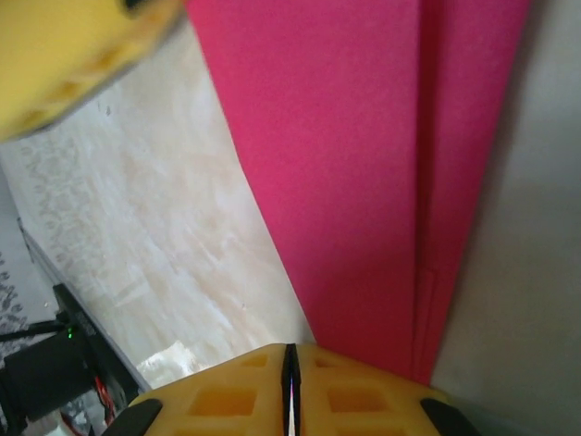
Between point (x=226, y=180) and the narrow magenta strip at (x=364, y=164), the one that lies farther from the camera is point (x=226, y=180).
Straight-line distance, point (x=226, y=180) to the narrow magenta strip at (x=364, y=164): five centimetres.
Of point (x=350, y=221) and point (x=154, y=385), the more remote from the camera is point (x=154, y=385).
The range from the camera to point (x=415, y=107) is five centimetres.
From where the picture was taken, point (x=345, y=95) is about six centimetres away.
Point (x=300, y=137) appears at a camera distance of six centimetres.
